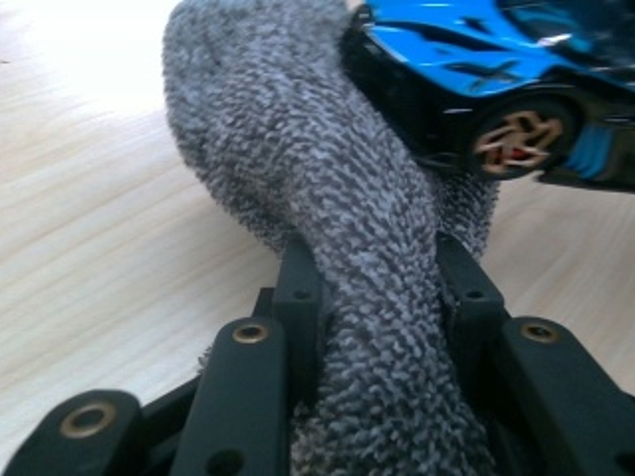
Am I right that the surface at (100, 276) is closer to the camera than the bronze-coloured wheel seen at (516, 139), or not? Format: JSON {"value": false}
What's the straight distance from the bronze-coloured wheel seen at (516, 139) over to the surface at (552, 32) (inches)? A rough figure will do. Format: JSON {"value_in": 1}
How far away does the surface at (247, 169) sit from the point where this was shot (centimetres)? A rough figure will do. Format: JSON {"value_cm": 9}
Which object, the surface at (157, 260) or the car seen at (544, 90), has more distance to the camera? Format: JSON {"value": "surface at (157, 260)"}
